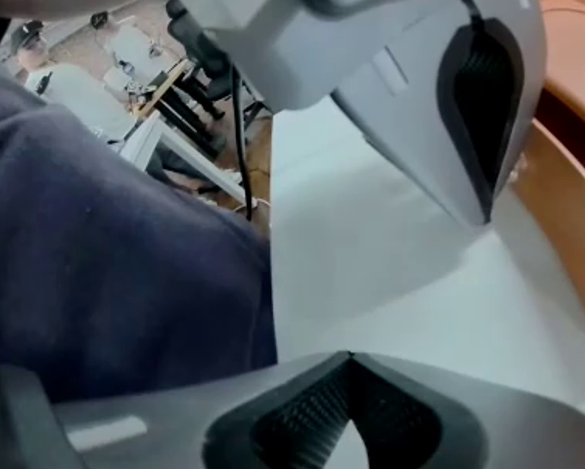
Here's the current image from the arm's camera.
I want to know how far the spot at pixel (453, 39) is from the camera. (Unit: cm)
Approximately 5.3 cm.

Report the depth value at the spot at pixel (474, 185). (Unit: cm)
Maybe 8.6 cm.

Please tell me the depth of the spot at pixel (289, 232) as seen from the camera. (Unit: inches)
The depth is 8.6 in.

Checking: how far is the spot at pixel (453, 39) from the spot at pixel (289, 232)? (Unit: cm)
Just about 18.5 cm.

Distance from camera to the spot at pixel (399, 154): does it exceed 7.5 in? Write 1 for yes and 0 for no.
0

